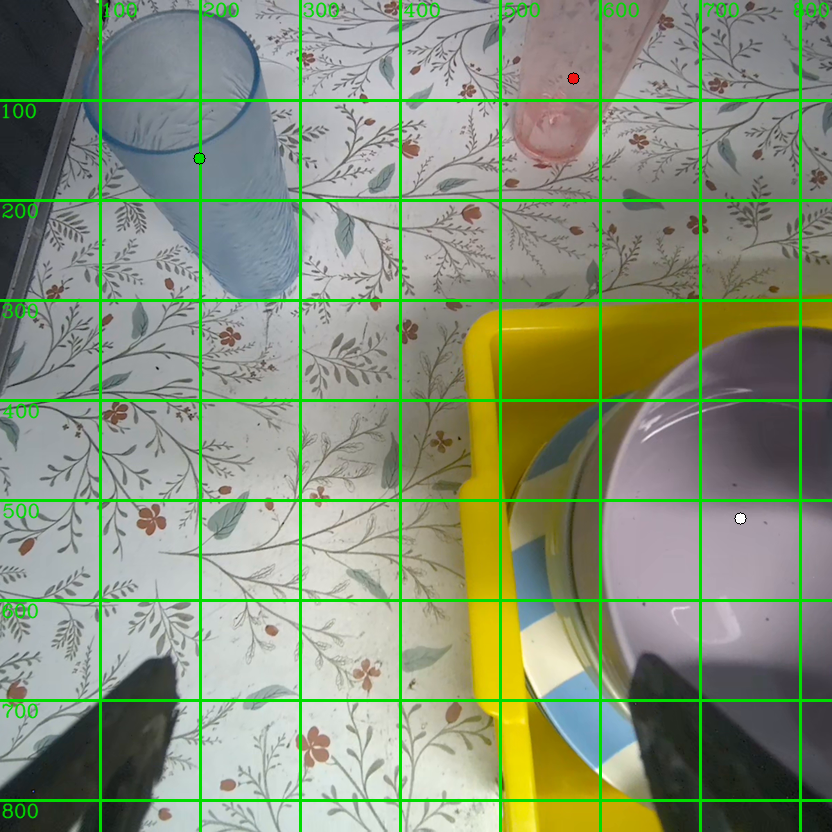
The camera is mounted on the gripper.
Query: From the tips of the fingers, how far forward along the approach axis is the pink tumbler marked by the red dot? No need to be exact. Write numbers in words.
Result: thirty centimetres
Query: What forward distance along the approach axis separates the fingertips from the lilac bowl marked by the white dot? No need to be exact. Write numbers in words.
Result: eight centimetres
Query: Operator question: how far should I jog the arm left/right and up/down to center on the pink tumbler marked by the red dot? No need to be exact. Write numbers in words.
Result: right twelve centimetres; up thirteen centimetres
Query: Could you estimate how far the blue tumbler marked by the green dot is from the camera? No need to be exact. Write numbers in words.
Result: twenty-one centimetres
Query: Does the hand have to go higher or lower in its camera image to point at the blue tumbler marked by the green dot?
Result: up
